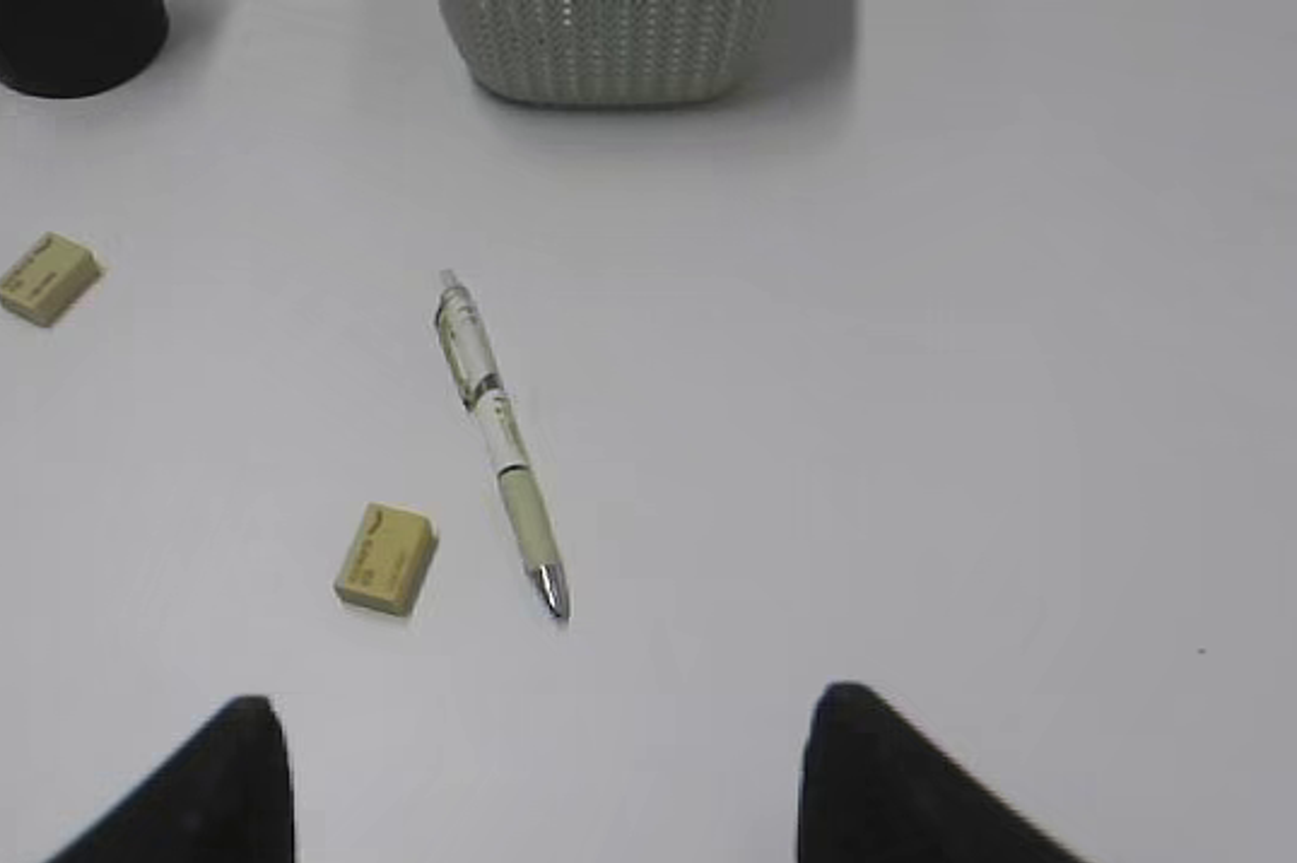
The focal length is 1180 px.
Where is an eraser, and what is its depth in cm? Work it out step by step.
Pixel: (382, 572)
Endpoints: (370, 606), (403, 512)
Apparent size = sqrt((403 - 370)^2 + (606 - 512)^2) = 100 px
Actual size: about 3.2 cm
Distance from the camera = focal length * actual size / apparent size = 1180 * 3.2 / 100 = 37.8 cm
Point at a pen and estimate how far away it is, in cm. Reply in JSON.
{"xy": [468, 350], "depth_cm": 41.6}
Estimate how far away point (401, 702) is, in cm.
35.9
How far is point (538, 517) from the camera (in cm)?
38.1
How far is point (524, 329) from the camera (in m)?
0.430
